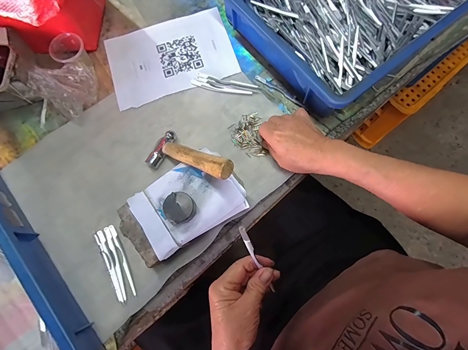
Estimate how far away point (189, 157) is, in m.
0.345
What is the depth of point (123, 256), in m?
0.371
